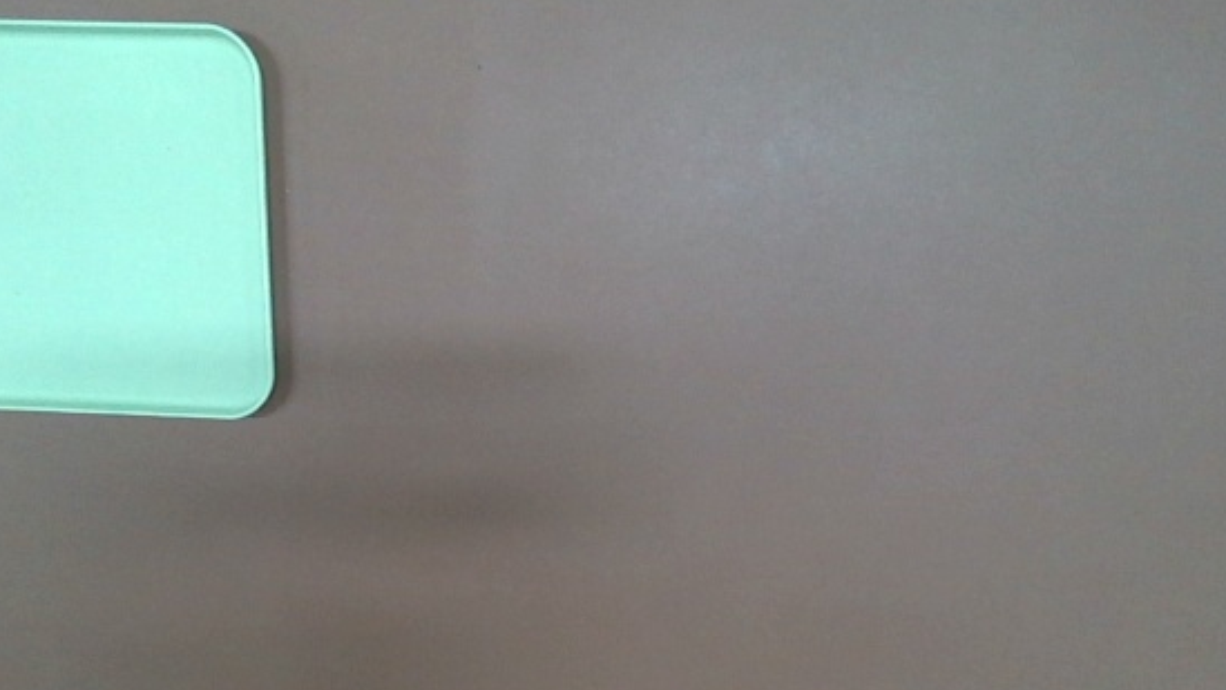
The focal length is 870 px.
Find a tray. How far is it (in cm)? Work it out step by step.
Position in the image: (59, 217)
Endpoints: (55, 409), (65, 22)
Apparent size = sqrt((65 - 55)**2 + (409 - 22)**2) = 387 px
Actual size ~ 26.7 cm
Distance = focal length * actual size / apparent size = 870 * 26.7 / 387 = 60.0 cm
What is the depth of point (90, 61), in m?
0.579
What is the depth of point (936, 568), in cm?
63.2
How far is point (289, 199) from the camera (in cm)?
59.7
